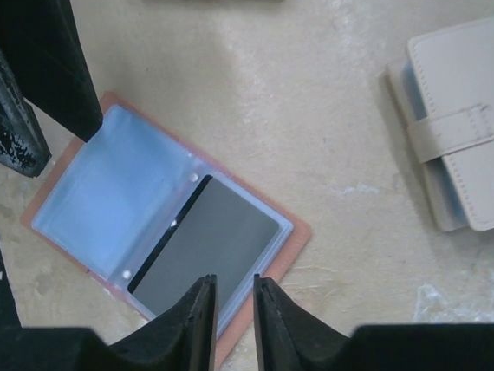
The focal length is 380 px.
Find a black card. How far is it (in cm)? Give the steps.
Pixel: (213, 239)
Edges: (166, 232), (240, 284)
Size in the image = sqrt((240 - 166)^2 + (284 - 232)^2) = 90 px
True size ≈ 5.4 cm
Distance = focal length * true size / size in the image = 380 * 5.4 / 90 = 22.8 cm
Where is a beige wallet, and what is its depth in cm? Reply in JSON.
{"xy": [487, 166], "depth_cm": 18.6}
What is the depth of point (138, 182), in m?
0.23
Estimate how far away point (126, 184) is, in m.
0.23
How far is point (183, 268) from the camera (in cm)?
22.0
